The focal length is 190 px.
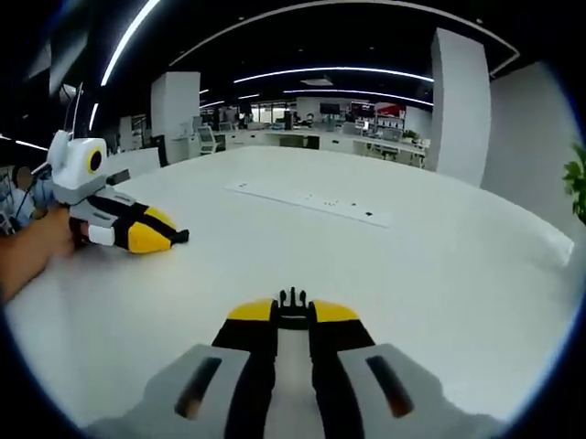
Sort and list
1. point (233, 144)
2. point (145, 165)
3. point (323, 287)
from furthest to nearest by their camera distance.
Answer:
point (233, 144)
point (145, 165)
point (323, 287)

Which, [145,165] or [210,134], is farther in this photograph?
[210,134]

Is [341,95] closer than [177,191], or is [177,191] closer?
[177,191]

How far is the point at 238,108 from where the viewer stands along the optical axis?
4.587m

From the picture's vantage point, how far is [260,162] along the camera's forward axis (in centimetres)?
55.9

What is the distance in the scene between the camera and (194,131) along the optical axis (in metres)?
3.281

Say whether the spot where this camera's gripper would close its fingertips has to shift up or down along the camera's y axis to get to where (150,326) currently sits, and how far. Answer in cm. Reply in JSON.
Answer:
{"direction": "down", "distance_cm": 2.4}

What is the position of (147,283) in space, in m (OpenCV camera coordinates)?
(-0.132, 0.059, 0.131)

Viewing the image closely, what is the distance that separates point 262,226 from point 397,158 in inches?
159.88

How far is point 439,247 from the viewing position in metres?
0.184

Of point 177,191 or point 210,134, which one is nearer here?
point 177,191

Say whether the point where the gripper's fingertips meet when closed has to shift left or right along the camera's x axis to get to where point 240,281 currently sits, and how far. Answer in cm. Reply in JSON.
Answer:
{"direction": "left", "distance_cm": 5.4}

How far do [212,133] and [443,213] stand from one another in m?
3.498

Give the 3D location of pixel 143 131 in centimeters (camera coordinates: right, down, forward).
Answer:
(-397.0, -232.7, 356.7)

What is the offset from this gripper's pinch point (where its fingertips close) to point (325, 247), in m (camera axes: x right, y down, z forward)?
(0.022, -0.026, 0.062)

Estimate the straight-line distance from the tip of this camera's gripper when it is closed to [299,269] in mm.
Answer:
37

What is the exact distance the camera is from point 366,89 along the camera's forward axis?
12.727 ft

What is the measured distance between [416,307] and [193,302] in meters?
0.173

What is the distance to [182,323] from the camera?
0.343ft

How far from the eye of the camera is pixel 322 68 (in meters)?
3.468

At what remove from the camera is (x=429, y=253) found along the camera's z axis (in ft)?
0.575

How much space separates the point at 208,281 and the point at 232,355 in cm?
9.2

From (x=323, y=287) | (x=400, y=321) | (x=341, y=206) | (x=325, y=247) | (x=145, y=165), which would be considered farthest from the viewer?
(x=145, y=165)

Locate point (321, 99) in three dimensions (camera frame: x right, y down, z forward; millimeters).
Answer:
(790, -3209, 4411)

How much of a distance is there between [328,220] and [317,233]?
0.035 m

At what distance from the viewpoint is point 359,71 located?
3.337 m

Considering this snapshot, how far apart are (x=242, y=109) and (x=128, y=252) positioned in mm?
5546
